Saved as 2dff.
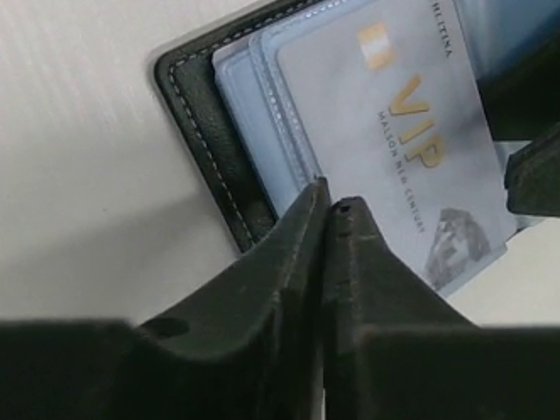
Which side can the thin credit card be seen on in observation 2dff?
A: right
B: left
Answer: A
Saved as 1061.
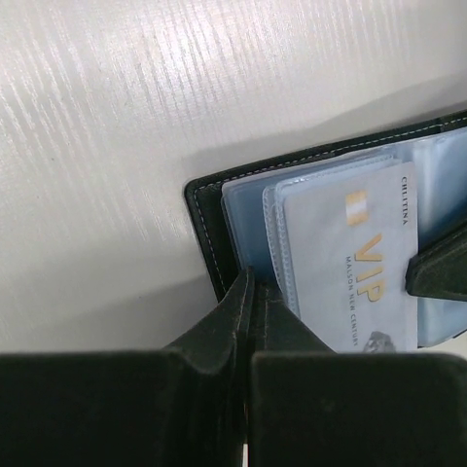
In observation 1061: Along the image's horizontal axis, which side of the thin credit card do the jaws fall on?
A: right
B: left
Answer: B
